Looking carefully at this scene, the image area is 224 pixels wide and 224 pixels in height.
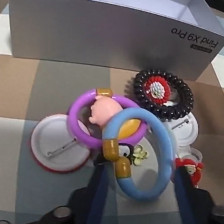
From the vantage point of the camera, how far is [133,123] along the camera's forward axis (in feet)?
0.45

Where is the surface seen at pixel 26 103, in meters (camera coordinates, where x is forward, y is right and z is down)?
(0.145, -0.063, -0.006)

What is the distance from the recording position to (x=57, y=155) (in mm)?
131

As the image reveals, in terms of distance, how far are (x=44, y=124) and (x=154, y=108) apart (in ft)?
0.26

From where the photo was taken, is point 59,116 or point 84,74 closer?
point 59,116

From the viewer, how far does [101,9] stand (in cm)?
13.4

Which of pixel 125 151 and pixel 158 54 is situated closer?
pixel 125 151

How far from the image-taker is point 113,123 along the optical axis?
12.1 centimetres

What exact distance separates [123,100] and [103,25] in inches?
2.30

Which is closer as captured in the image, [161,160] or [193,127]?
[161,160]

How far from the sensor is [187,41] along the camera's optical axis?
0.522ft

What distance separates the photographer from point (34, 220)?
0.10 metres

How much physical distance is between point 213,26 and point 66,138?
166 mm

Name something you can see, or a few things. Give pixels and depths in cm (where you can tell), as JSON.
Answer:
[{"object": "grey box", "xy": [106, 35], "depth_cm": 15.4}, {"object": "blue bangle", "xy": [150, 158]}]

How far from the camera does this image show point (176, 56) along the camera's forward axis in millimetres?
174

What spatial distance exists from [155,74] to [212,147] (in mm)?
79

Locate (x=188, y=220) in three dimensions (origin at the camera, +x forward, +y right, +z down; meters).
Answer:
(0.073, 0.030, 0.044)

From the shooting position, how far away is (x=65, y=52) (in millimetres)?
166
